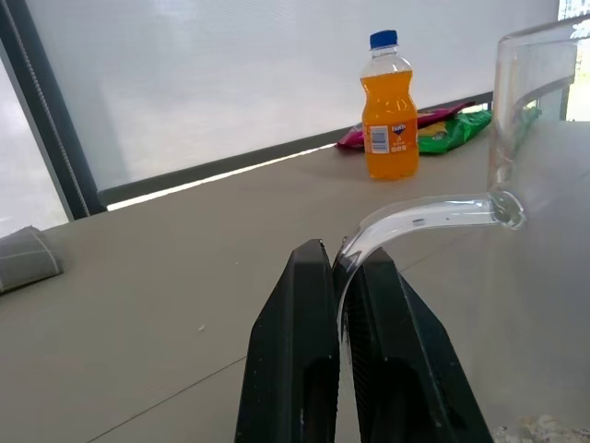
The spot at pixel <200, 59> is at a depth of 0.665 metres.
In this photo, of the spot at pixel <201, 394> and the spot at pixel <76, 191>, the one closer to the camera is the spot at pixel <201, 394>.
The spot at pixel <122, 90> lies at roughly 0.621 metres from the camera.
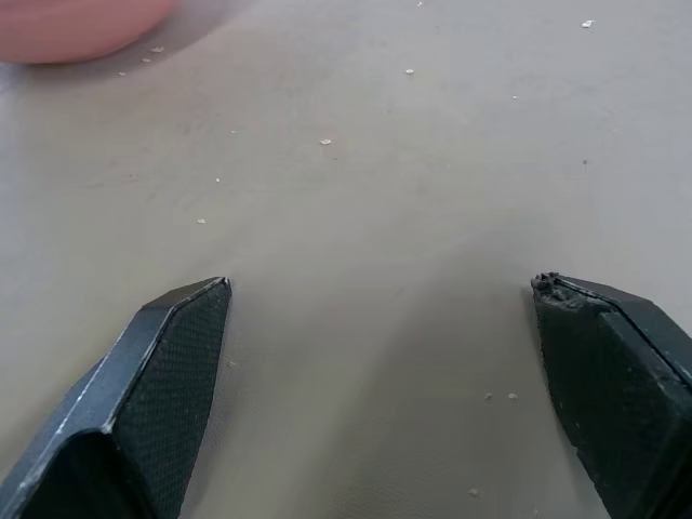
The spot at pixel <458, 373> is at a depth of 0.093 metres.
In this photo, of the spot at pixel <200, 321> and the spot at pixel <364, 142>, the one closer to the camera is the spot at pixel <200, 321>.
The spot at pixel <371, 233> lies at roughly 0.112 metres from the camera.
